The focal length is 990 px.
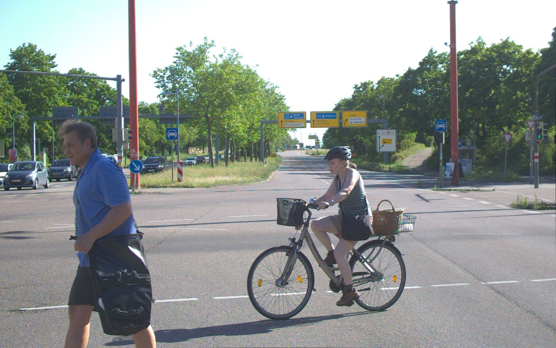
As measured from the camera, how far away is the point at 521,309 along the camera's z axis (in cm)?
1041

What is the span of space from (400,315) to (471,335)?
121 cm

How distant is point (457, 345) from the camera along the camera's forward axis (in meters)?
8.39

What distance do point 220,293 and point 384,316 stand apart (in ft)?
7.84

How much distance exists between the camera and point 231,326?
30.4ft

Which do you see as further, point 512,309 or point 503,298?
point 503,298

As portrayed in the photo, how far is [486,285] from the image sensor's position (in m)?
12.2

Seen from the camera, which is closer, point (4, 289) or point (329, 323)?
point (329, 323)

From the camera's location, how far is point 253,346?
8.31 meters

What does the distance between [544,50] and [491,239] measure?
56.9 m

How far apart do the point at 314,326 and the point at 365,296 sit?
0.70 m

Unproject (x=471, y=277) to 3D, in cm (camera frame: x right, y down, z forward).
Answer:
(259, 140, 1318)

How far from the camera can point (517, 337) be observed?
29.1 feet

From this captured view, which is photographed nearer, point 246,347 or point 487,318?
point 246,347

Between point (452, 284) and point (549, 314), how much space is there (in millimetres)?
2320

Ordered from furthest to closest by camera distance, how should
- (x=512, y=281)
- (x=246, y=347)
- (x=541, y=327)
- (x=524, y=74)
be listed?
(x=524, y=74)
(x=512, y=281)
(x=541, y=327)
(x=246, y=347)

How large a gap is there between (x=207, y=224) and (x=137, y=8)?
2760 cm

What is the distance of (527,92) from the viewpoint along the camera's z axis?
75954 mm

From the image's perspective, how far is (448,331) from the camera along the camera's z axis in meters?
9.14

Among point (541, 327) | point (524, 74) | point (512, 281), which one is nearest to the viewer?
point (541, 327)

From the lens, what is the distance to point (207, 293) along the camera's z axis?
1142cm

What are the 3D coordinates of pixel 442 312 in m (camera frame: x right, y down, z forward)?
(1.70, 1.45, 10.15)

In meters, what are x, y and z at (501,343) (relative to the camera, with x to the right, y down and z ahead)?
(1.93, 1.47, 8.49)
